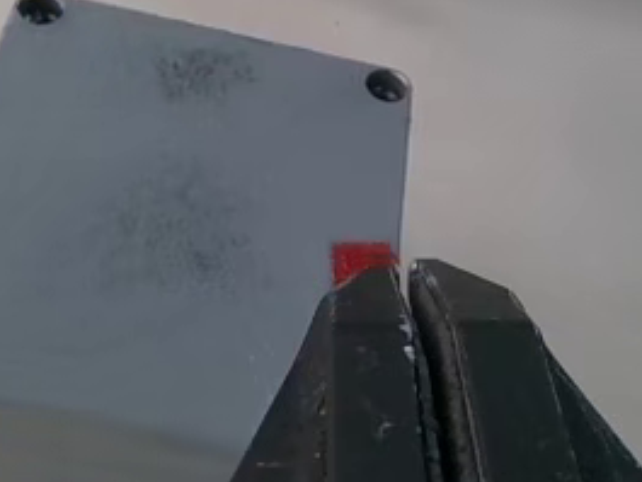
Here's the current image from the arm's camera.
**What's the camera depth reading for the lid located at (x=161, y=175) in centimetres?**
14.1

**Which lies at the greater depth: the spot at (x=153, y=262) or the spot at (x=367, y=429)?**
spot at (x=153, y=262)

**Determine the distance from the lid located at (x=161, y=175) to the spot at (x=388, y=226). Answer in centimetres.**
3.4

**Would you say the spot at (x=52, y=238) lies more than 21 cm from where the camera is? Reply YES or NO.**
NO

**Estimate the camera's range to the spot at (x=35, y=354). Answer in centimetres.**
12.2

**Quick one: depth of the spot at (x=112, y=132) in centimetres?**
14.4

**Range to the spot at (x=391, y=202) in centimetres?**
14.5

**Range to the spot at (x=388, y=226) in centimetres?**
14.3

